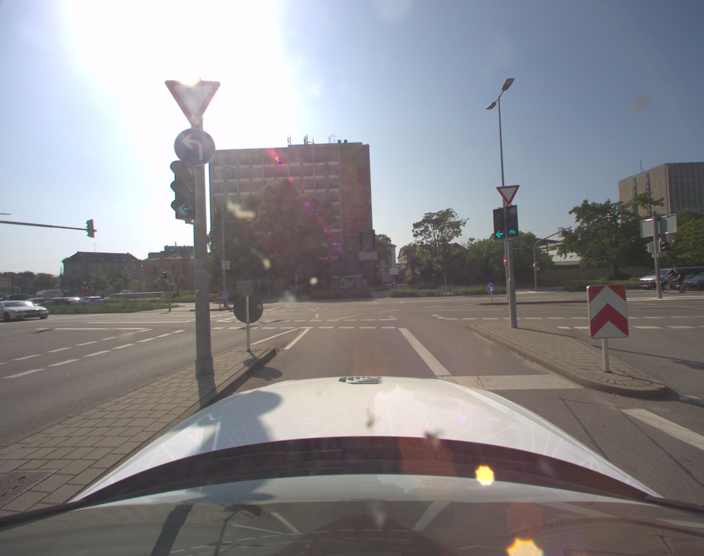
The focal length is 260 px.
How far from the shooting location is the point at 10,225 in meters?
13.7

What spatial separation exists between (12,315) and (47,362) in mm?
19771

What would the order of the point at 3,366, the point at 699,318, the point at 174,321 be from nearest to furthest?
1. the point at 3,366
2. the point at 699,318
3. the point at 174,321

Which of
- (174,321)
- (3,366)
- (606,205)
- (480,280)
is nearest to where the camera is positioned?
(3,366)

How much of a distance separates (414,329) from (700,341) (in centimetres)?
599

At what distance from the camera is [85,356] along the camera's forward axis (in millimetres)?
6335

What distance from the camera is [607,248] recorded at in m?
34.2

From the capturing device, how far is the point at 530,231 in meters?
34.5

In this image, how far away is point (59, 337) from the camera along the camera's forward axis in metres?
9.67

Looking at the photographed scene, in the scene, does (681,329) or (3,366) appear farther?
(681,329)

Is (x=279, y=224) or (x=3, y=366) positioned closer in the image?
(x=3, y=366)

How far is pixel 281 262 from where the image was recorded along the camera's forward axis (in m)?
41.9

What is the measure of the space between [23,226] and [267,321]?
15.0 metres

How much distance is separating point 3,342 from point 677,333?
20471 mm

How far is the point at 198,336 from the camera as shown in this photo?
27.4ft

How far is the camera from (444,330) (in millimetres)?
7460

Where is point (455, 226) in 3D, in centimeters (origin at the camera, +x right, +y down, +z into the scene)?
(2088, -1062, 5608)

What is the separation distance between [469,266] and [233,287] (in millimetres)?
47200

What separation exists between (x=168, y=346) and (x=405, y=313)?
875 cm

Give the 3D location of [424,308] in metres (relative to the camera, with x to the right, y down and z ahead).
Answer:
(3.73, 1.74, 14.66)

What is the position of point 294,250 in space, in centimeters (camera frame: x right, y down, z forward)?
(-1013, -419, 4245)

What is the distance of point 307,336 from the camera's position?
24.9 ft

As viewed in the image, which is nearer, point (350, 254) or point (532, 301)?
point (532, 301)
